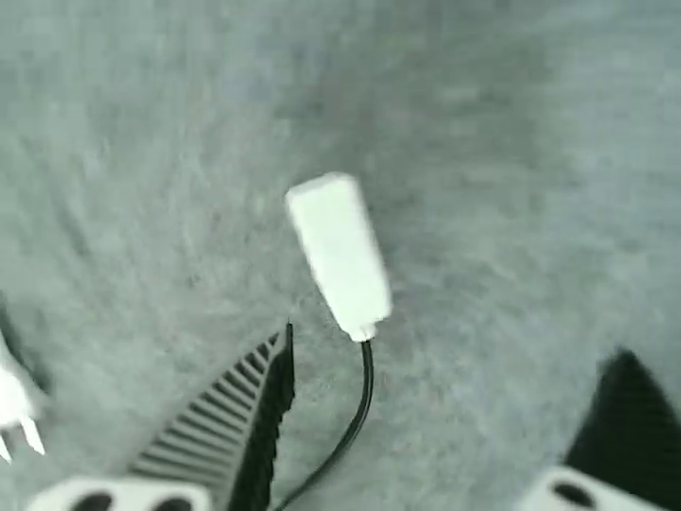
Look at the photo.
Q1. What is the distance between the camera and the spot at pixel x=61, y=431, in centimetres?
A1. I'd estimate 17.8 centimetres.

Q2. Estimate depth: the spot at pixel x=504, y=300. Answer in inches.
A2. The camera is 6.4 inches from the spot at pixel x=504, y=300.

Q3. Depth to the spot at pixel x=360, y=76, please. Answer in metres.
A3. I'd say 0.140 metres.

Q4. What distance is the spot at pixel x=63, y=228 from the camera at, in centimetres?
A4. I'd estimate 15.6 centimetres.

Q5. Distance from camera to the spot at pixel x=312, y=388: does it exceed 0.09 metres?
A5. yes

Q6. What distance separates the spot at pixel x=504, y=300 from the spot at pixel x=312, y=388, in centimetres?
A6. Estimated: 7.4 centimetres.

